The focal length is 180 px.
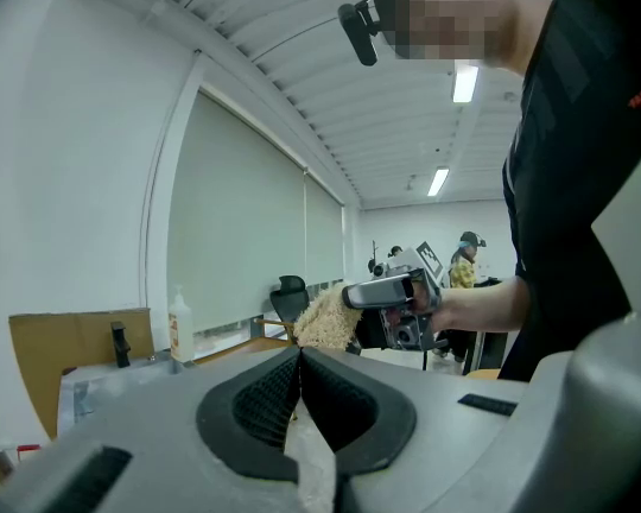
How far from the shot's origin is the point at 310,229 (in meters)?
2.610

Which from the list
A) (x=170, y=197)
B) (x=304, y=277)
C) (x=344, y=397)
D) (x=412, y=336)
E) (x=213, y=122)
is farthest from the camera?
(x=304, y=277)

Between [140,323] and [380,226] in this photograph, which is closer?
[140,323]

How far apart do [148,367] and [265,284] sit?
4.040ft

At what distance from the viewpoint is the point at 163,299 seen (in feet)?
1.998

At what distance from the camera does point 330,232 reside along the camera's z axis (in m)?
3.312

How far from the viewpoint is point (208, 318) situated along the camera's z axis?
1072 mm

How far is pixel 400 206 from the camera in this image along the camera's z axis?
4.428m

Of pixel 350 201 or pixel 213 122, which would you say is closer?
pixel 213 122

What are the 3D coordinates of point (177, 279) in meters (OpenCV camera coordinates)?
(-0.898, 0.146, 0.913)

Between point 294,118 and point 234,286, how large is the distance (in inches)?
88.62

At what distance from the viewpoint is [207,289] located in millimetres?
1103

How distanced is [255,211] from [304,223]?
0.926 meters

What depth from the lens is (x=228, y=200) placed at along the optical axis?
4.518ft

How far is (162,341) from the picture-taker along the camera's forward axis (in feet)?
1.848

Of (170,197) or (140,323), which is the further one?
(170,197)

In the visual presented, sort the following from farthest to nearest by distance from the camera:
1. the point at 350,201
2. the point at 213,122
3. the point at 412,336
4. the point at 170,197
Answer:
the point at 350,201 > the point at 213,122 > the point at 170,197 > the point at 412,336

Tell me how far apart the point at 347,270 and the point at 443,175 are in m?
2.886

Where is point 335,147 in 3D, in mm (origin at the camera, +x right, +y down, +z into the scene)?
(291, -1870, 2834)

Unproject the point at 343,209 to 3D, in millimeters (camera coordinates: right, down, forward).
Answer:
(562, -1118, 4214)

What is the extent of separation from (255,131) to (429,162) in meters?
3.159

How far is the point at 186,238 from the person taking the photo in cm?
100.6

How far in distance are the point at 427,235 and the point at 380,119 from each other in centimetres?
292.7
